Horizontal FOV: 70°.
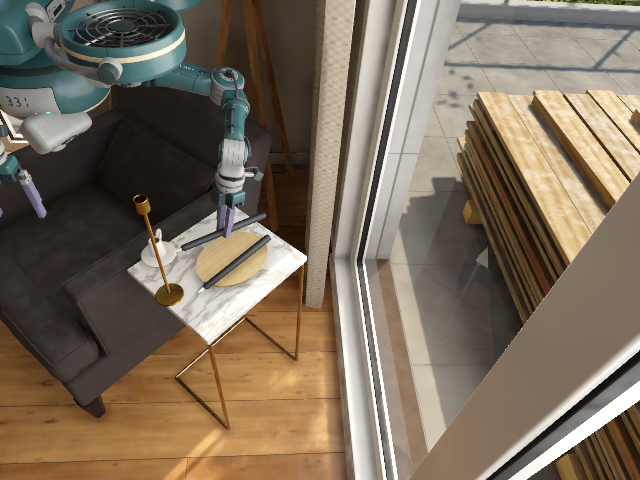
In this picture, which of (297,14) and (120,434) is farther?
(297,14)

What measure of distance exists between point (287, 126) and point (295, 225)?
536 millimetres

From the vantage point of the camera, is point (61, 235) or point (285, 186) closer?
point (61, 235)

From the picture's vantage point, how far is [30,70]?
3.278 feet

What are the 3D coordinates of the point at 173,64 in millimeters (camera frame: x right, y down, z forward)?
(-298, -357, 926)

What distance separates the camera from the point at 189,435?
1.520 meters

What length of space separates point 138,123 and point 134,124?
0.62 inches

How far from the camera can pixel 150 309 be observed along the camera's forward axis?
1414mm

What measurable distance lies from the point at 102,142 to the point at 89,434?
1022mm

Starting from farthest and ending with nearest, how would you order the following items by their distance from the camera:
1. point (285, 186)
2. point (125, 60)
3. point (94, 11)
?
1. point (285, 186)
2. point (94, 11)
3. point (125, 60)

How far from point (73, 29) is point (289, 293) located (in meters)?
1.267

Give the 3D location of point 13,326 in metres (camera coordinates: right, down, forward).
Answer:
(-0.883, 0.249, 1.310)

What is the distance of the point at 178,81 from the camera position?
3.634ft

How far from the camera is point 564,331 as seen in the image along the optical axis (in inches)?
15.04

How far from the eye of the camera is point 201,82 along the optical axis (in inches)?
43.93

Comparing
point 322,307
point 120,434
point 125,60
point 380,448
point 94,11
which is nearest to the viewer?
point 125,60

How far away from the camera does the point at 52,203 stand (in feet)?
5.340

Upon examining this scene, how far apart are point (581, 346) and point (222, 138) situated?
1.264m

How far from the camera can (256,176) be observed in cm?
113.3

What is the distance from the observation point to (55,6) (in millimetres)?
1031

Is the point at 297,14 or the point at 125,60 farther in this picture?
the point at 297,14

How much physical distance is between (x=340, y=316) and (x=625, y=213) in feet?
4.892

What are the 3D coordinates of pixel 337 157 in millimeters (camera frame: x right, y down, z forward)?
(50, -234, 1291)
